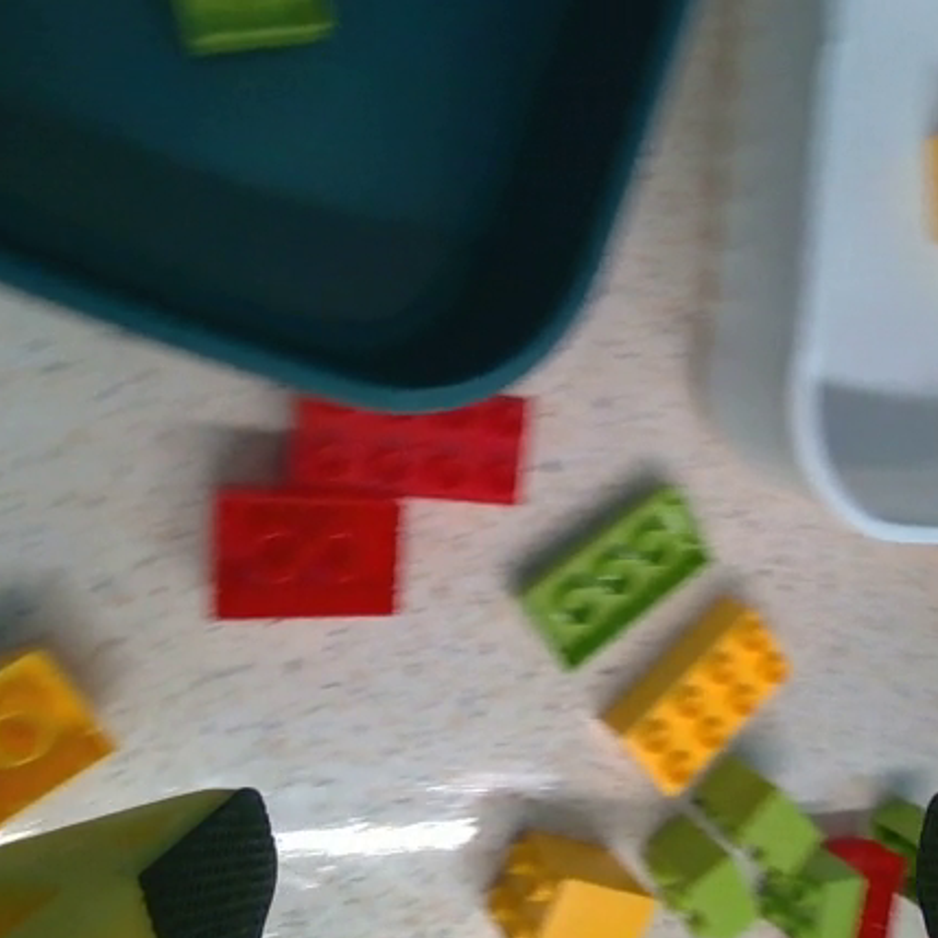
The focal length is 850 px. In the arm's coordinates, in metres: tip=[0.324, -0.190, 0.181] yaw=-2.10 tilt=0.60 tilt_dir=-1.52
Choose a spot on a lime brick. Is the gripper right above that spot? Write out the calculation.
Lime brick: pixel (613, 576)
Where the gripper would land: (316, 579)
Offset right in the image ≈ 0.096 m
Offset up in the image ≈ -0.012 m
Image right, in the arm's axes = (cos(yaw), sin(yaw)) = (cos(-2.10), sin(-2.10)) = (-0.505, -0.863)
Image up, in the arm's axes = (-sin(yaw), cos(yaw)) = (0.863, -0.505)
Move = offset right × image right + offset up × image up = 0.096 × (-0.505, -0.863) + (-0.012) × (0.863, -0.505) = (-0.059, -0.077) m
New position = tip + move = (0.324, -0.190) + (-0.059, -0.077) = (0.265, -0.267) m
Distance to move = √((-0.059)² + (-0.077)²) = 0.097 m
Lined up (within 0.02 m)? 0.097 ≥ 0.02, so no
